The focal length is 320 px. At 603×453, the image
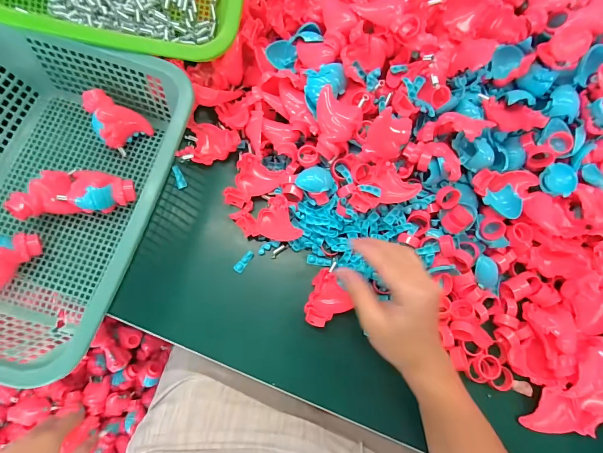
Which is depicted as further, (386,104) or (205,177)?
(205,177)

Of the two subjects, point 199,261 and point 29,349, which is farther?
point 199,261

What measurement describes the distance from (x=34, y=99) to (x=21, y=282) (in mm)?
239

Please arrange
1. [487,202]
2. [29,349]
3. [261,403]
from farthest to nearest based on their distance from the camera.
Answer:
[261,403] > [487,202] > [29,349]

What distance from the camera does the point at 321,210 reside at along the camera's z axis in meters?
0.395

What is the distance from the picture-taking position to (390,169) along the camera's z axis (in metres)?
0.379

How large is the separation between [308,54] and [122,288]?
0.361 m

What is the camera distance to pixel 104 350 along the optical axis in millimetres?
722

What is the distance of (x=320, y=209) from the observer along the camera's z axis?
0.395 m

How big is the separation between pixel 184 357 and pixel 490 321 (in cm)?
40.2

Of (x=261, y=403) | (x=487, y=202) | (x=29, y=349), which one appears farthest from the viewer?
(x=261, y=403)

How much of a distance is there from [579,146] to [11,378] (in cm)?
61.1

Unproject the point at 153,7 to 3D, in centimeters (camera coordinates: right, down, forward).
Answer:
(-19.6, -29.0, 42.8)

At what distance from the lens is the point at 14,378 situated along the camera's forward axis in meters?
0.272

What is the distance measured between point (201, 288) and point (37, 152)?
281 mm

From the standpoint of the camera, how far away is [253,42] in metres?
0.406

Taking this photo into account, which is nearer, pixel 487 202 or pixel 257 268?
pixel 487 202

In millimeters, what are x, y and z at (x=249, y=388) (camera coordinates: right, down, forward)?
(-69, 213, 427)

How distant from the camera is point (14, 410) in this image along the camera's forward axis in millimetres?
638

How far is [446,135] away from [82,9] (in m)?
0.479

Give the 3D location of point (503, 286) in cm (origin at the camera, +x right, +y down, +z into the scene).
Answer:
(24.1, 7.2, 38.8)

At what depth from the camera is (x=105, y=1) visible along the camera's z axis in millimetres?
414

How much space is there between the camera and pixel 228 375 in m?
0.427
